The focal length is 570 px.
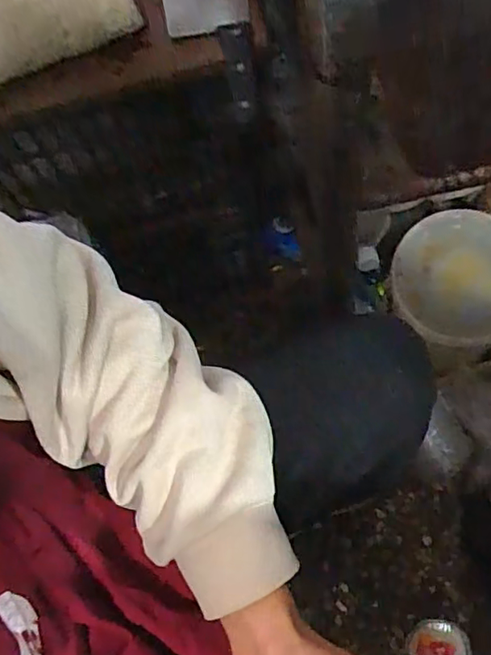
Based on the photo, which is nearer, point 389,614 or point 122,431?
point 122,431

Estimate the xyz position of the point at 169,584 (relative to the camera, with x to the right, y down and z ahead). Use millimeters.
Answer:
(-66, 218, 457)

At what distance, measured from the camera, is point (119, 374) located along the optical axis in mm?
404

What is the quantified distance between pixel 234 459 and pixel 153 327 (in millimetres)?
104

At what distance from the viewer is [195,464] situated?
0.388 metres

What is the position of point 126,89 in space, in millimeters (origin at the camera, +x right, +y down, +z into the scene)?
(-108, -218, 673)

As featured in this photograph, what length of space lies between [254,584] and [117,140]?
1.737ft

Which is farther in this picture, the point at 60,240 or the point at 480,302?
the point at 480,302

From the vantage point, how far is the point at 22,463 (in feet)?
1.561

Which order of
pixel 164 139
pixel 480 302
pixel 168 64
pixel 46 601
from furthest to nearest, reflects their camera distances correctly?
1. pixel 480 302
2. pixel 164 139
3. pixel 168 64
4. pixel 46 601

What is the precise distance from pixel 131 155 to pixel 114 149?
0.80 inches

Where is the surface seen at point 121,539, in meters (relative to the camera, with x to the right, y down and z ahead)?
(-0.104, 0.180, 0.467)

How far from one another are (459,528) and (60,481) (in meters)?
0.617

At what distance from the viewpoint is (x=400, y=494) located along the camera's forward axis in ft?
2.786

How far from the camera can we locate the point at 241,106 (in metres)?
0.664

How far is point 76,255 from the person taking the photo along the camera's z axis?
1.377 feet

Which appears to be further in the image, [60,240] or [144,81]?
[144,81]

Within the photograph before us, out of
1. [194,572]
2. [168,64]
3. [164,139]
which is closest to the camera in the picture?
[194,572]

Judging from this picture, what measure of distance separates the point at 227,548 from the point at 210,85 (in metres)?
0.466

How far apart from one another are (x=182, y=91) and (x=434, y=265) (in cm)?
41.0

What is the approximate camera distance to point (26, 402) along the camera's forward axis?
0.380 metres

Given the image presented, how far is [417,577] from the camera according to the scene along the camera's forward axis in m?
0.799

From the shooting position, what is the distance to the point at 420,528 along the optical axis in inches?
32.58
